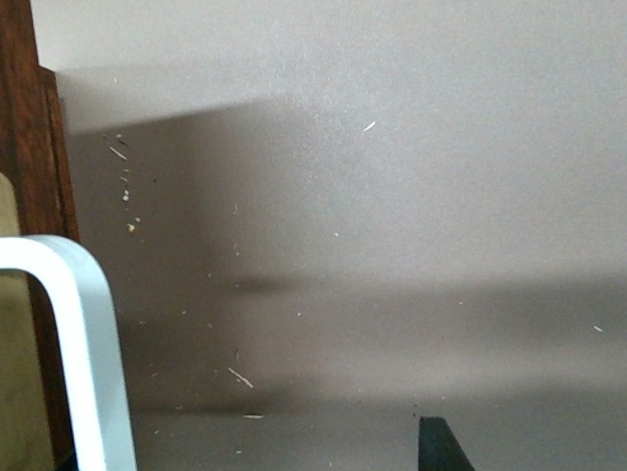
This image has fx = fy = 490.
<question>Is the spot at <366, 423> set back farther from the camera than the white handle seen at <85, 359>?</question>
<answer>yes</answer>
<question>Along the viewing direction, how far away is the spot at <440, 371>?</question>
<answer>0.246 m</answer>
<question>Could you tell me how far apart the spot at <366, 423> and the spot at <440, 371> really are?</question>
<answer>0.048 m</answer>
<question>Quick one: depth of the spot at <527, 385>?</question>
<answer>0.237 m</answer>
<question>The spot at <352, 367> nearer to the lens than the spot at <20, 155>?</question>
<answer>no</answer>
<question>In this picture, how far from the camera is the spot at <597, 197>?</question>
<answer>0.223 m</answer>
<question>Estimate the camera's range to the spot at <31, 227>.</question>
<answer>0.151 m</answer>
